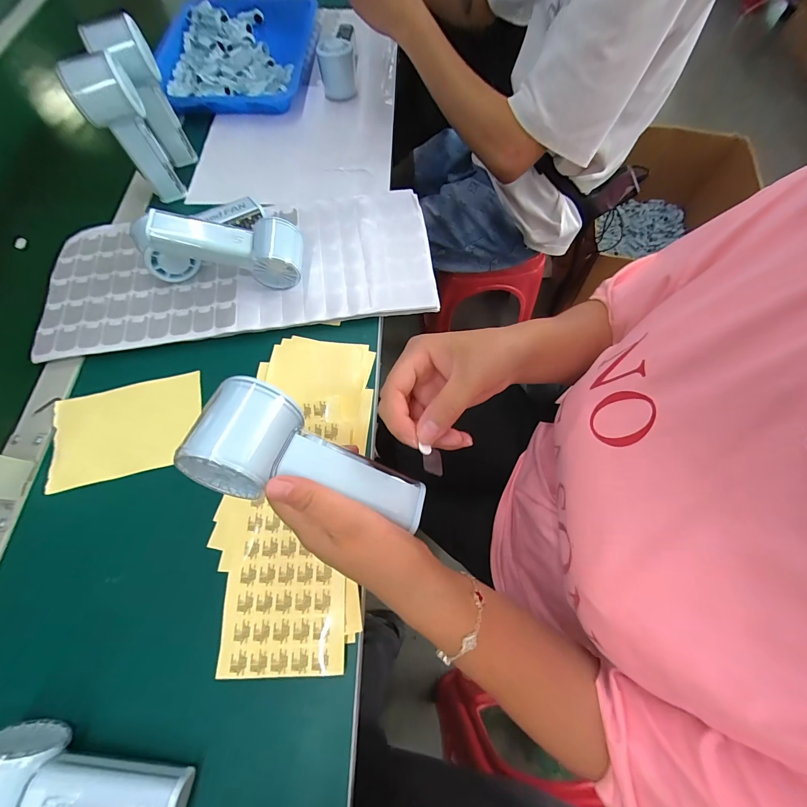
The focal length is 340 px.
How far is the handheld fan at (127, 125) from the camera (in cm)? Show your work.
Edges: (78, 56), (172, 201)
Physical size ~ 22.1 cm
Apparent size = sqrt((172 - 78)**2 + (201 - 56)**2) = 173 px
Distance from the camera = focal length * physical size / apparent size = 340 * 22.1 / 173 = 43.4 cm
